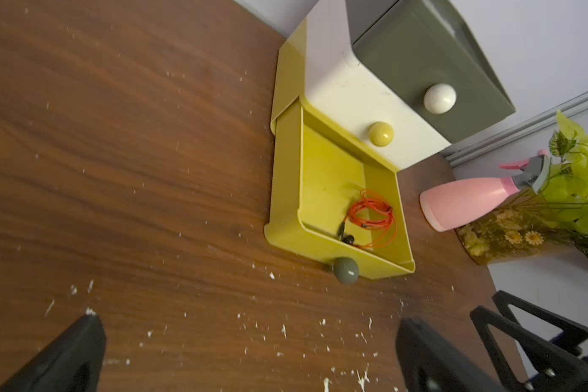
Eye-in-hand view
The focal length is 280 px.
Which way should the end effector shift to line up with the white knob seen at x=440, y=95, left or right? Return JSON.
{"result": "right"}
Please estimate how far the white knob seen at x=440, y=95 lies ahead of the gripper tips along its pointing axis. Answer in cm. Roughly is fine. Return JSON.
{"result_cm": 23}
